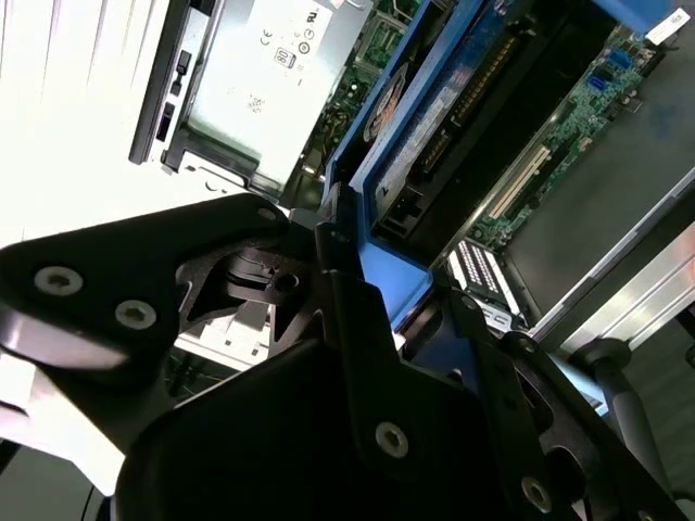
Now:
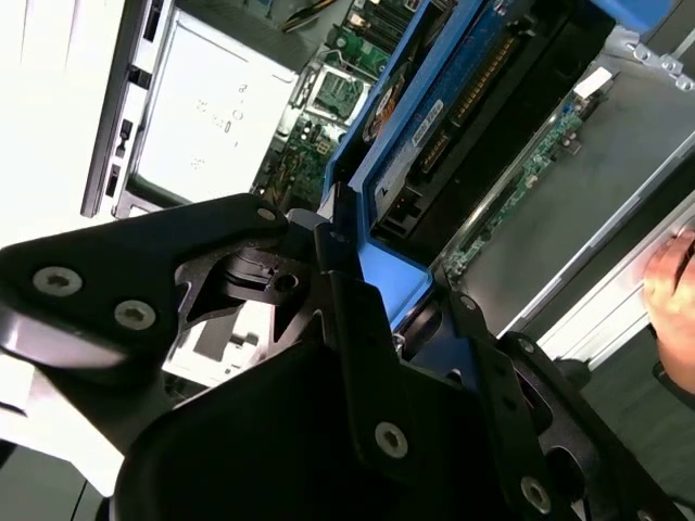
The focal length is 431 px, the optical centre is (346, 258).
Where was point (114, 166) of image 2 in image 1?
[168, 105]
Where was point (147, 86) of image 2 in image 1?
[209, 12]
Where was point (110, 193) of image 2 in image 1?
[161, 137]
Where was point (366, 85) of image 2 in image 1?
hidden
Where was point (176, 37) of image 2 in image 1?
out of view
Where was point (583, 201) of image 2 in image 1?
[652, 156]
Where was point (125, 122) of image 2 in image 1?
[183, 53]
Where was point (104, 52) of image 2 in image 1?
out of view
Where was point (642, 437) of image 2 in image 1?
[655, 432]
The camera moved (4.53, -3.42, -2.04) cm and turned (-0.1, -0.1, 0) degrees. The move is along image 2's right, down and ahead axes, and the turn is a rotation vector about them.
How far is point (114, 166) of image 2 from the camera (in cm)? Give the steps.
In image 1: (168, 105)
Lens distortion: small
Without the rotation = (168, 105) rotated by (0.1, 0.1, 0) degrees = (169, 104)
Shift in y = 104 − 166 = -62 px
Pixels from centre = 104 − 258 = -154 px
Depth = (focal length × move down − pixels from centre × move ahead) / shift = (431 × (-3.42) − (-154) × (-2.04)) / (-62) = (-1474.02 − 314.16) / (-62) = -1788.18 / (-62) = 28.8 cm
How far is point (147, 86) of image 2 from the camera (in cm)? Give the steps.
In image 1: (209, 12)
Lens distortion: small
Without the rotation = (209, 12) rotated by (0.1, 0.1, 0) degrees = (210, 11)
Shift in y = 11 − 86 = -75 px
Pixels from centre = 11 − 258 = -247 px
Depth = (focal length × move down − pixels from centre × move ahead) / shift = (431 × (-3.42) − (-247) × (-2.04)) / (-75) = (-1474.02 − 503.88) / (-75) = -1977.9 / (-75) = 26.4 cm
